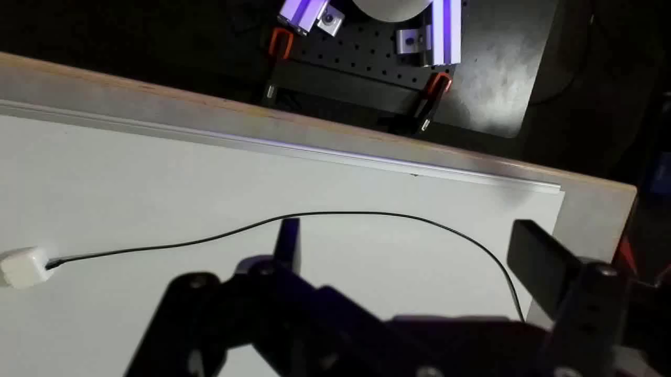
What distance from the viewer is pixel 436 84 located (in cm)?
60.6

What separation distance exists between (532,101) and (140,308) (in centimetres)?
158.2

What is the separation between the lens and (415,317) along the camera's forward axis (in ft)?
2.24

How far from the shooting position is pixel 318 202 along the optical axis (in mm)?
593

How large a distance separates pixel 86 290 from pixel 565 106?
1762 mm

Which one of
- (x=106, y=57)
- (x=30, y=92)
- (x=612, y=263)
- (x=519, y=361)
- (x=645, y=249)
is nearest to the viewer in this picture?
(x=519, y=361)

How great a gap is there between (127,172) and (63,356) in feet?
0.98

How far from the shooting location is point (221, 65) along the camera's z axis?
54.7 cm

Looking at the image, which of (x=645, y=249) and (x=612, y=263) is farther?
(x=645, y=249)

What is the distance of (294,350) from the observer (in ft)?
0.32

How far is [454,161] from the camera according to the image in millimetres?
632

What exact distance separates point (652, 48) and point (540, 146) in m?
0.63

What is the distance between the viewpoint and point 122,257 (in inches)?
21.69

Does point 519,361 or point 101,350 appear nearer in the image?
point 519,361

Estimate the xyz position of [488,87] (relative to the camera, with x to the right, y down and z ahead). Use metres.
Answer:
(0.254, -0.171, 0.640)

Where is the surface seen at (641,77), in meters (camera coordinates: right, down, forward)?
(1.311, -0.484, 1.652)

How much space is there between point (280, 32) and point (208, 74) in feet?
0.40

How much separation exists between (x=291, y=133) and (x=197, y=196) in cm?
16.2

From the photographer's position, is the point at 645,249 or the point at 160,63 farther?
the point at 645,249

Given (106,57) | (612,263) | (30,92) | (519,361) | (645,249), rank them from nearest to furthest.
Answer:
(519,361) → (30,92) → (106,57) → (612,263) → (645,249)

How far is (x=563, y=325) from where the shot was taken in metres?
0.09

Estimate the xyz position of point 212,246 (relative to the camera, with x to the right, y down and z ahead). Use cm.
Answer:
(-18.5, 8.4, 57.4)

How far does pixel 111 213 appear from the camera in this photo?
533mm
